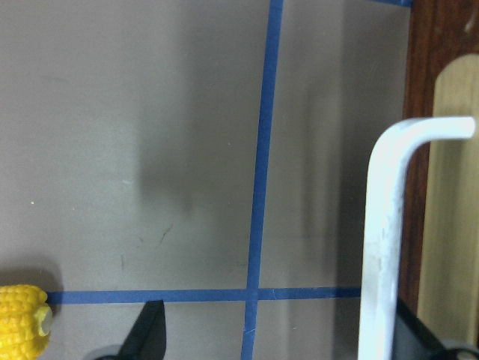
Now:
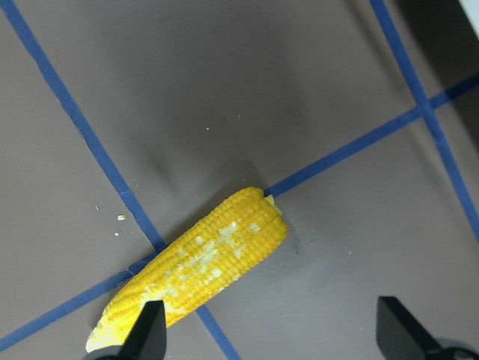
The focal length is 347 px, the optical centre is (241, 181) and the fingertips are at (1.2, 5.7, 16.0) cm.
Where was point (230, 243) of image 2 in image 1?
out of view
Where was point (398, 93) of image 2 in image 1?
[237, 269]
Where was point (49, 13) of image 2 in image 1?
out of view
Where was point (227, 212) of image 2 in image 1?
out of view
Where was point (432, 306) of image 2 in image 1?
out of view
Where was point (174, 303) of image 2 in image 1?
out of view
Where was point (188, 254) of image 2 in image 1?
out of view
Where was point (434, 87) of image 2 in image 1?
[271, 281]
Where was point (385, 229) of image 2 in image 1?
out of view
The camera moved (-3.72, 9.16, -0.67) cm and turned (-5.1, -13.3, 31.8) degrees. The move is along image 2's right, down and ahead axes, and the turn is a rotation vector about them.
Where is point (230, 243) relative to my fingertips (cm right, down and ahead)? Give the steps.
Same point in image 1: out of view, so can't triangulate
Estimated depth ≈ 23.7 cm
Right of the camera = (x - centre x) · depth / focal length = (230 - 241) · 23.7 / 347 = -0.8 cm
Down from the camera = (y - centre y) · depth / focal length = (243 - 181) · 23.7 / 347 = 4.2 cm
From the fingertips = (right, down, depth) - fingertips = (-0.8, 4.2, 23.7) - (1.2, 5.7, 16.0) = (-2.0, -1.5, 7.7) cm
If I closed now, would that point be between the fingertips? no
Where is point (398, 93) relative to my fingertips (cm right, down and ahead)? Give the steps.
Same point in image 1: (237, 269)
Lens distortion: small
With the camera's turn undone = (237, 269) rotated by (5.1, 13.3, -31.8) degrees = (354, 207)
Parallax in y = 207 - 93 = 114 px
Pixels from centre = 207 - 181 = 26 px
Depth = (focal length · move down - pixels from centre · move ahead) / parallax = (347 · 9.16 - 26 · (-0.67)) / 114 = (3178.52 - (-17.42)) / 114 = 3195.94 / 114 = 28.0 cm
Right of the camera = (x - centre x) · depth / focal length = (398 - 241) · 28.0 / 347 = 12.7 cm
Down from the camera = (y - centre y) · depth / focal length = (93 - 181) · 28.0 / 347 = -7.1 cm
From the fingertips = (right, down, depth) - fingertips = (12.7, -7.1, 28.0) - (1.2, 5.7, 16.0) = (11.5, -12.8, 12.0) cm
If I closed now, would that point be between the fingertips? no
